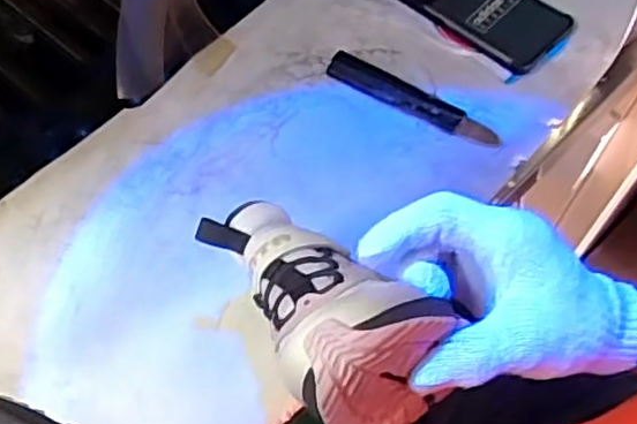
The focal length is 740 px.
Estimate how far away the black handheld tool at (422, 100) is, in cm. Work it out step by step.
Opposite edges: (330, 61), (500, 142)
True span parallel to the image plane ≈ 16.7 cm
Span in the image = √((500 - 330)² + (142 - 61)²) = 188 px
Depth = focal length · true span / span in the image = 740 · 16.7 / 188 = 65.7 cm
